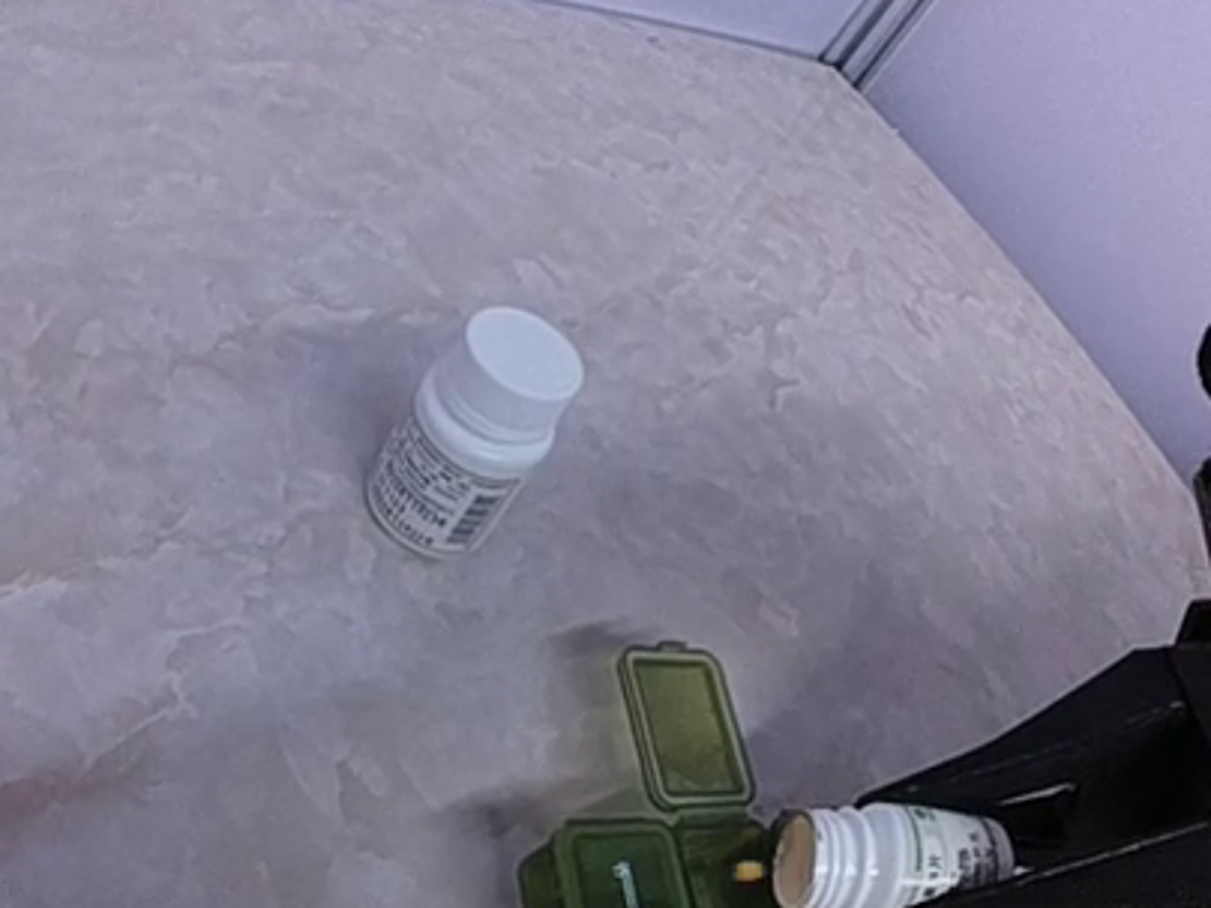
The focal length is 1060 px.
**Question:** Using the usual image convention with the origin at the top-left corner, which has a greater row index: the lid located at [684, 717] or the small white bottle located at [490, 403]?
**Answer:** the lid

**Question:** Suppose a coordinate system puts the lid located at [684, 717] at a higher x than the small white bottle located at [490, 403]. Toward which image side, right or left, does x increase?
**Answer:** right

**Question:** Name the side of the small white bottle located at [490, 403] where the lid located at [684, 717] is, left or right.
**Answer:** right

